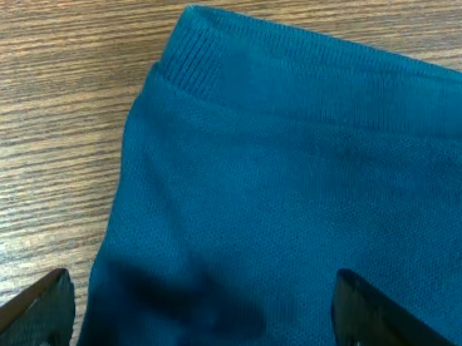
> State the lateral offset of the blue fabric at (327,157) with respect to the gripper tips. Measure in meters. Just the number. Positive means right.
0.038
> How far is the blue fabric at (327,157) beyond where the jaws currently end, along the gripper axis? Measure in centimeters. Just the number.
4.0
